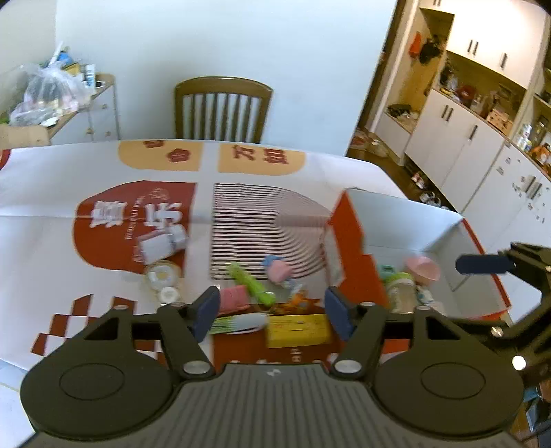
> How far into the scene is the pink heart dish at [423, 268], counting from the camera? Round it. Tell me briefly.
The pink heart dish at [423, 268] is at a depth of 16 in.
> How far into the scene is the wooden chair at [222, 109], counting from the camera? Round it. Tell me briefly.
The wooden chair at [222, 109] is at a depth of 45 in.
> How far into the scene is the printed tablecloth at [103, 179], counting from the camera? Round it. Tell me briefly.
The printed tablecloth at [103, 179] is at a depth of 17 in.
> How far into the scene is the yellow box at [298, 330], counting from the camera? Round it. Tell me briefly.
The yellow box at [298, 330] is at a depth of 11 in.
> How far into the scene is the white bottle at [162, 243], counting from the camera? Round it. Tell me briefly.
The white bottle at [162, 243] is at a depth of 13 in.
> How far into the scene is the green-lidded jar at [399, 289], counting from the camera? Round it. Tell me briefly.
The green-lidded jar at [399, 289] is at a depth of 13 in.
